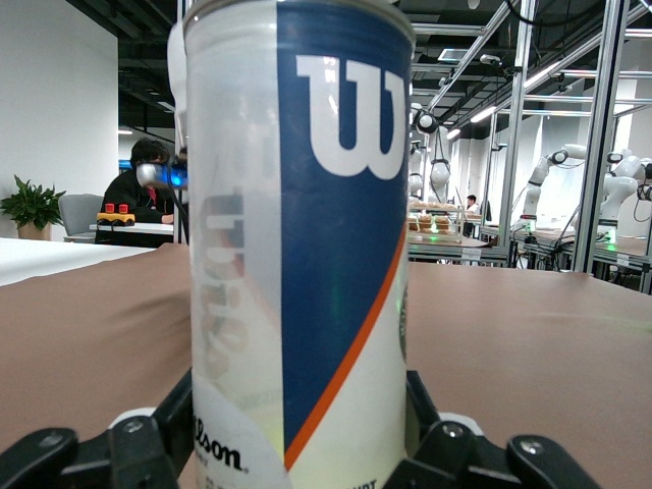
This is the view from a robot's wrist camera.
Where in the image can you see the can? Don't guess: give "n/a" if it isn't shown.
x=295, y=234
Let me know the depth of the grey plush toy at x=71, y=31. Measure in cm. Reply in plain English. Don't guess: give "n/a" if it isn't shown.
n/a
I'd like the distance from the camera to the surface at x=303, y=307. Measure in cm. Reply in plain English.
The surface at x=303, y=307 appears at a camera distance of 10.0cm.
